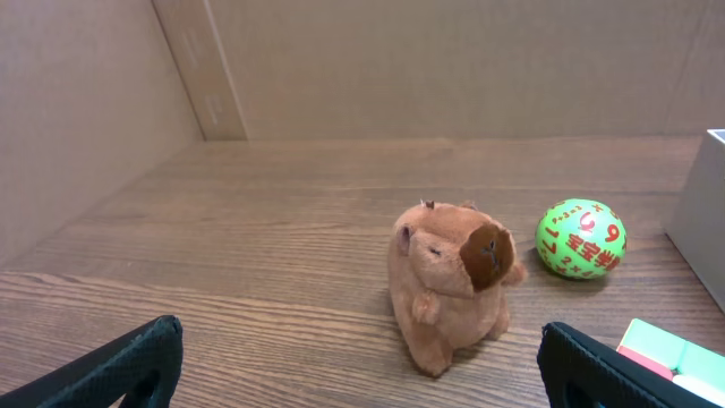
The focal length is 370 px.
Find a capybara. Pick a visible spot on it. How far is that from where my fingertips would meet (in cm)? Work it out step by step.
Where the fingertips would meet: at (360, 335), depth ≈ 9.5 cm
Capybara: at (450, 281), depth ≈ 21.5 cm
Ahead = object depth - fingertip depth = 21.5 - 9.5 = 12.0 cm
Right of the fingertips ≈ 5.2 cm
Down from the fingertips ≈ 1.1 cm
Total distance = √(ahead² + right² + down²) = √(12.0² + 5.2² + 1.1²) = 13.1 cm
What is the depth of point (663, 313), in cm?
27.3
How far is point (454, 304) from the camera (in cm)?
22.7
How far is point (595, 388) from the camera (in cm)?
7.3
